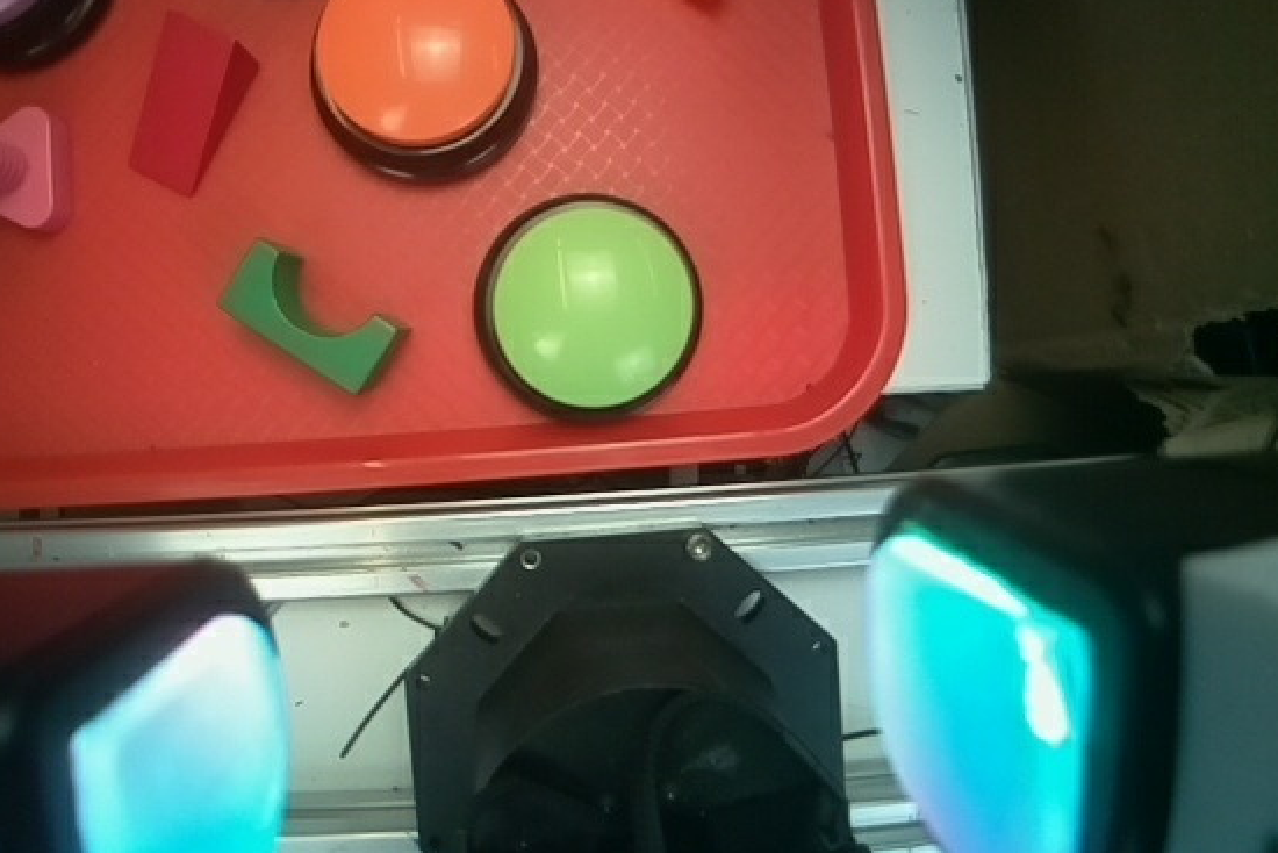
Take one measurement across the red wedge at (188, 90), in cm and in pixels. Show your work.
True span ~ 6.5 cm
Edges: (146, 175), (217, 34)
Apparent span = sqrt((217 - 146)**2 + (175 - 34)**2) = 158 px
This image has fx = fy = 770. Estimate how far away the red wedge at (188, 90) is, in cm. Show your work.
Distance from the camera = focal length * true span / apparent span = 770 * 6.5 / 158 = 31.7 cm
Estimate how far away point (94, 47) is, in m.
0.32
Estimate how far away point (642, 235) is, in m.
0.27
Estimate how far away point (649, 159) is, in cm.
31.8
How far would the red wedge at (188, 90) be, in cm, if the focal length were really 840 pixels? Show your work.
Distance from the camera = focal length * true span / apparent span = 840 * 6.5 / 158 = 34.6 cm
